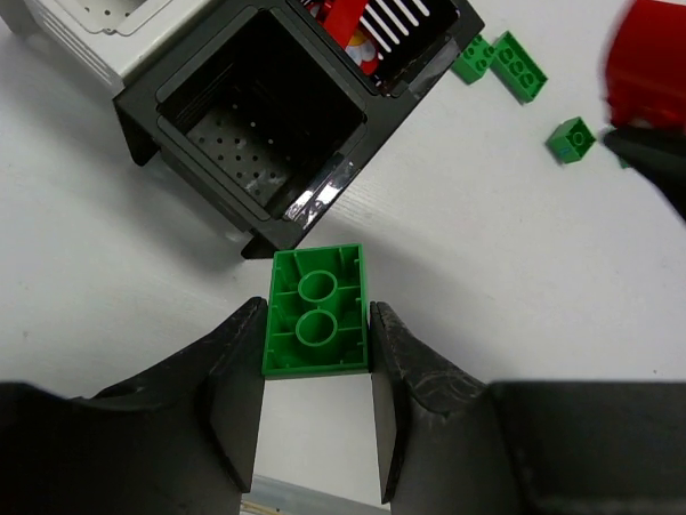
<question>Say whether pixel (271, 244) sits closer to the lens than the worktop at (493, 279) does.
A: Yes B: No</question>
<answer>A: Yes</answer>
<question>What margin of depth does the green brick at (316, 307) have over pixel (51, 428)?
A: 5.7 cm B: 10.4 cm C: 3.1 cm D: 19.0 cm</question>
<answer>B: 10.4 cm</answer>
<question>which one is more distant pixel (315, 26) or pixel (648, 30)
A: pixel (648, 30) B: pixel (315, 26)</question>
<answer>B: pixel (315, 26)</answer>
